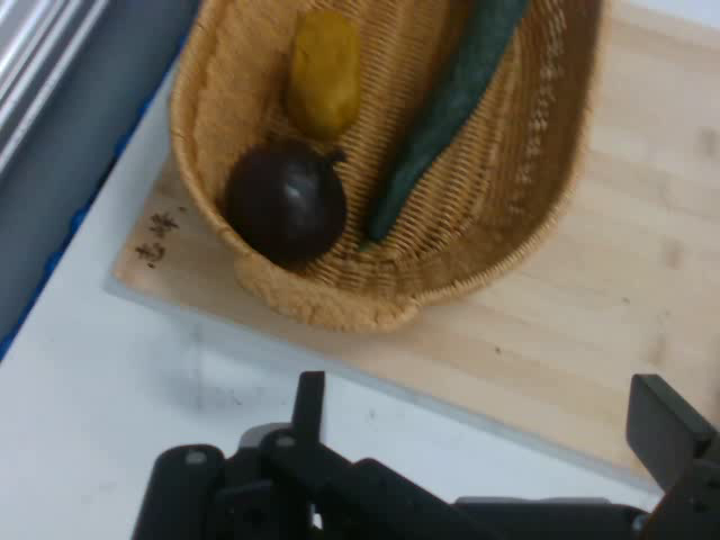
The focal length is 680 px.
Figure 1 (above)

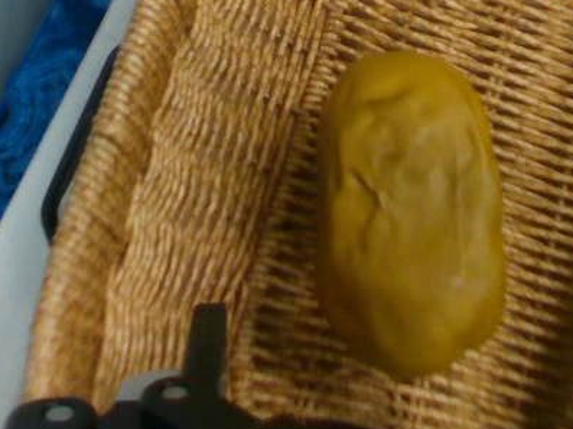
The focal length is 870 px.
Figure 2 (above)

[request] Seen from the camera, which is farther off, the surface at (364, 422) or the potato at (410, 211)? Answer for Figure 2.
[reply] The surface at (364, 422).
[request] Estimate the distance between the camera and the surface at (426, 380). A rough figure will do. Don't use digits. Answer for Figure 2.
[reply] Twenty-eight centimetres.
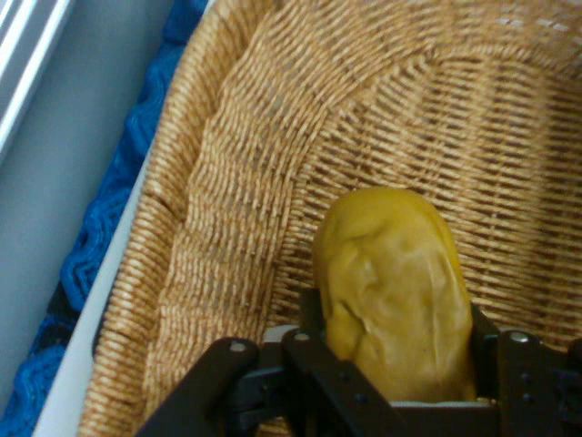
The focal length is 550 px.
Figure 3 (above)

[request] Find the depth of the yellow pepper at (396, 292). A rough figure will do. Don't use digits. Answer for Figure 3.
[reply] Fifteen centimetres.
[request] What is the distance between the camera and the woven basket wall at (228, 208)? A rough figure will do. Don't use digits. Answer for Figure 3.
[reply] Twenty-four centimetres.
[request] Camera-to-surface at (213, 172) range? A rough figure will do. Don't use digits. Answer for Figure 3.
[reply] Twenty-two centimetres.
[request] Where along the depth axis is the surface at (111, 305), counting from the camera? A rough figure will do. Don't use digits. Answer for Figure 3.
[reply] Eighteen centimetres.
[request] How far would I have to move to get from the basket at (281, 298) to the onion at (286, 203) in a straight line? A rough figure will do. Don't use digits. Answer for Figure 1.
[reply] Seven centimetres.
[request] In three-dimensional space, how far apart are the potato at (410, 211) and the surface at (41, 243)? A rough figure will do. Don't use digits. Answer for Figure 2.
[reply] Fifteen centimetres.
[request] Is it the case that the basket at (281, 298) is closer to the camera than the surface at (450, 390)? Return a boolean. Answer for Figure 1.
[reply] True
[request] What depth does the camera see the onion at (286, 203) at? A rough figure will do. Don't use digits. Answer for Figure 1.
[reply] Forty-two centimetres.
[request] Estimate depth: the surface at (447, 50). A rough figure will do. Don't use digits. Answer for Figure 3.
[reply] Twenty-seven centimetres.
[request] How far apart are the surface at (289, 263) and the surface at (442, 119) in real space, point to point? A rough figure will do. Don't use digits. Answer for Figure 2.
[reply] Eight centimetres.
